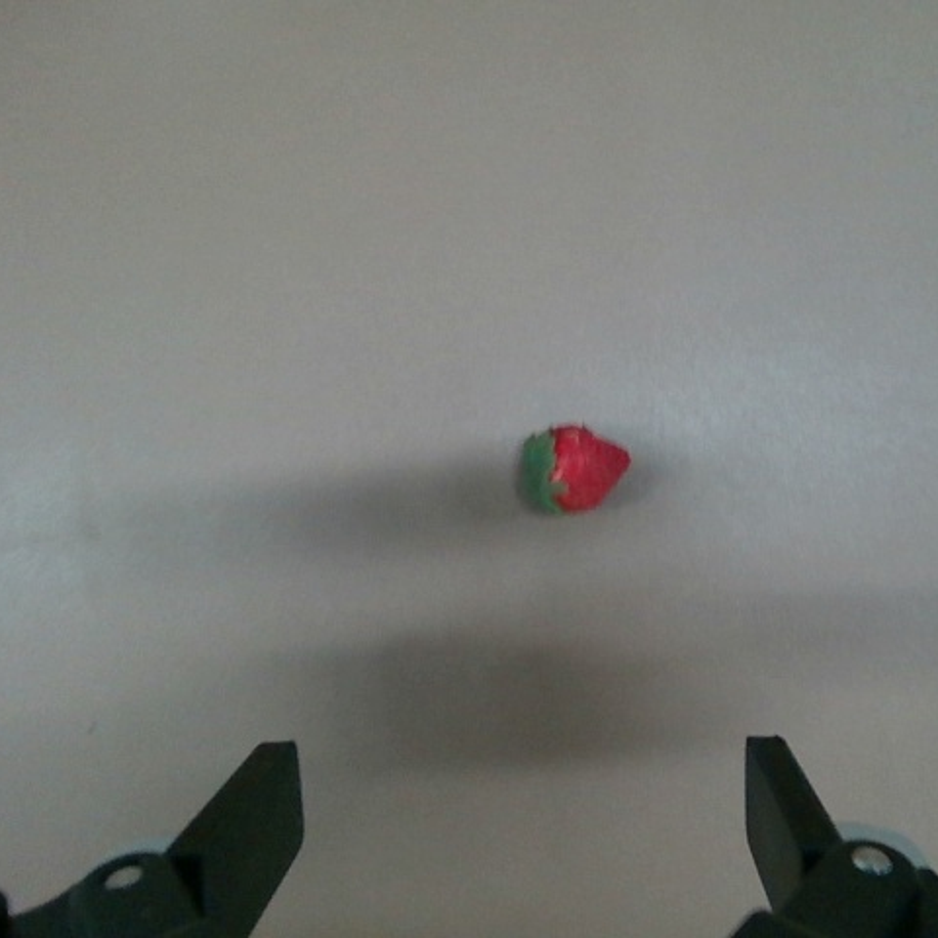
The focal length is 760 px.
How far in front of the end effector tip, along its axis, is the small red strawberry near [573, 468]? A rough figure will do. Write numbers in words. eleven centimetres
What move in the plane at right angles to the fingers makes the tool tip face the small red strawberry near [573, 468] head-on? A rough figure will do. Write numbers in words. one centimetre right and five centimetres up
